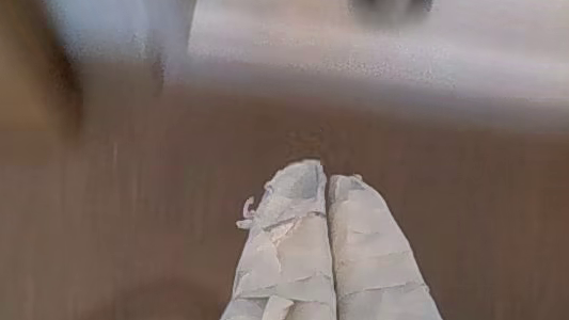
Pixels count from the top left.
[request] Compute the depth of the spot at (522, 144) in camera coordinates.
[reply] 84.4cm
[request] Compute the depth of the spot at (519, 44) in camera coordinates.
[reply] 82.2cm
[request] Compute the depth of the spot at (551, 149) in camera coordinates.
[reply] 84.1cm
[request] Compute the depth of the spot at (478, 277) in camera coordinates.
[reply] 77.2cm
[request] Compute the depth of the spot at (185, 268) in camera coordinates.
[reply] 77.6cm
